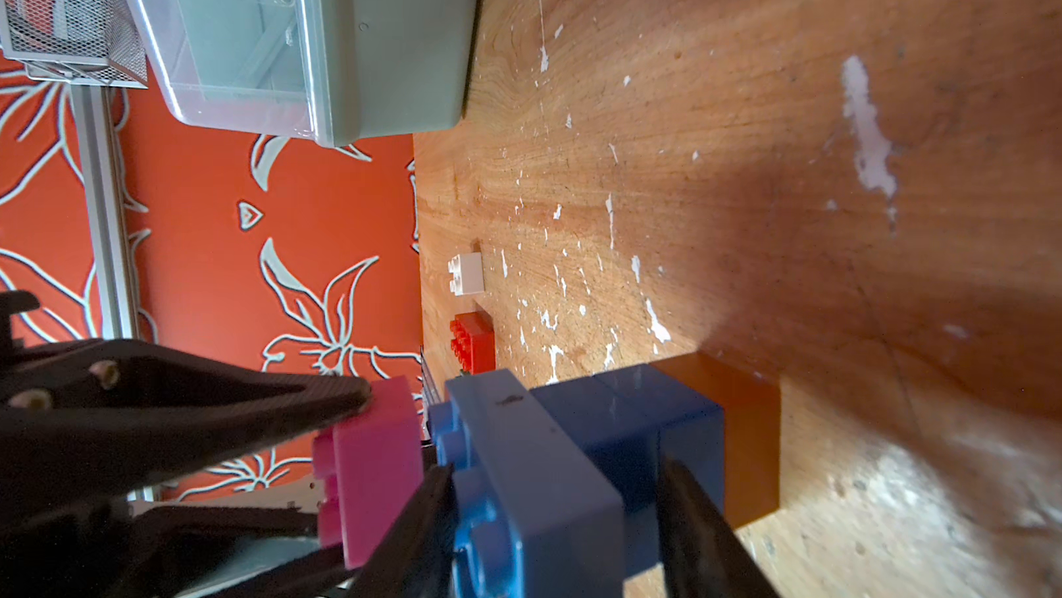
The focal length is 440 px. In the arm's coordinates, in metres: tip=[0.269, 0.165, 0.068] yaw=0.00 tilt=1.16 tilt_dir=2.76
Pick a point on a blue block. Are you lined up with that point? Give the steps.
Blue block: pixel (651, 425)
Going straight down, the gripper lands at: (707, 442)
Gap right in the picture: about 0.003 m
Gap up in the picture: about 0.010 m
Picture right, in the arm's axes = (cos(yaw), sin(yaw)) = (cos(0.00), sin(0.00)) = (1.000, 0.000)
Picture up, in the arm's axes = (-sin(yaw), cos(yaw)) = (0.000, 1.000)
Move = gap right * picture right + gap up * picture up = 0.003 * (1.000, 0.000) + 0.010 * (0.000, 1.000) = (0.003, 0.010) m
Goal = tip + move = (0.269, 0.165) + (0.003, 0.010) = (0.272, 0.175) m
Length of the move = sqrt(0.003^2 + 0.010^2) = 0.010 m
Lined up (within 0.02 m)? 0.010 < 0.02, so yes
